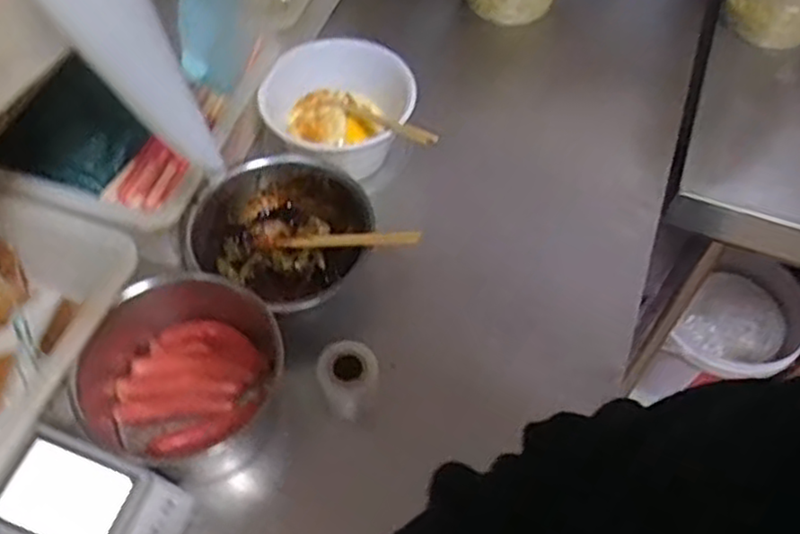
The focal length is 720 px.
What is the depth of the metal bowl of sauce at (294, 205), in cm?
73.3
